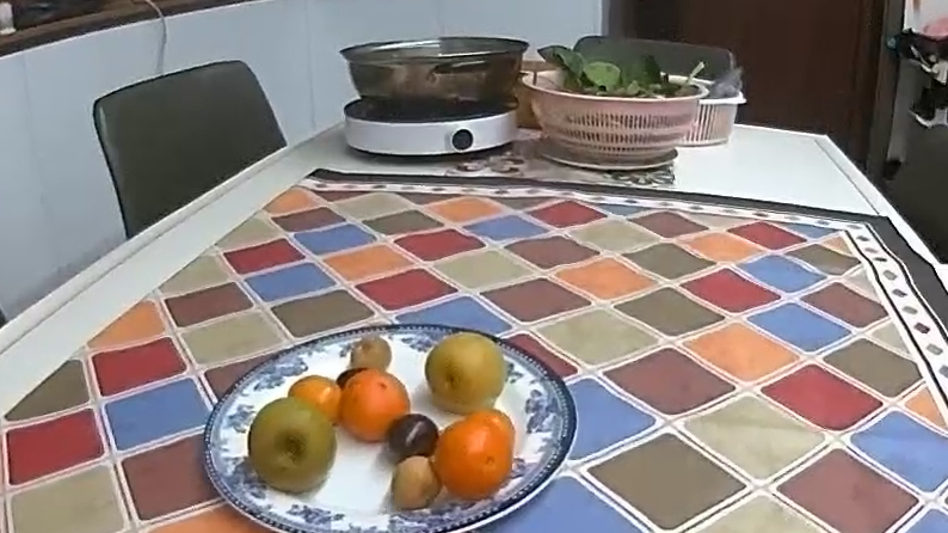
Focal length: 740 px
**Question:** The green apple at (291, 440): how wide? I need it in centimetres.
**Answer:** About 4.7 cm.

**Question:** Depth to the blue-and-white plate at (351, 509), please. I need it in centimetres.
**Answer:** About 37.1 cm.

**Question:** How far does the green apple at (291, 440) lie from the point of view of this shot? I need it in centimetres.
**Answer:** About 36.8 cm.

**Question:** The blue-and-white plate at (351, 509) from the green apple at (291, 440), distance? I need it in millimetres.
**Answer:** About 47 mm.

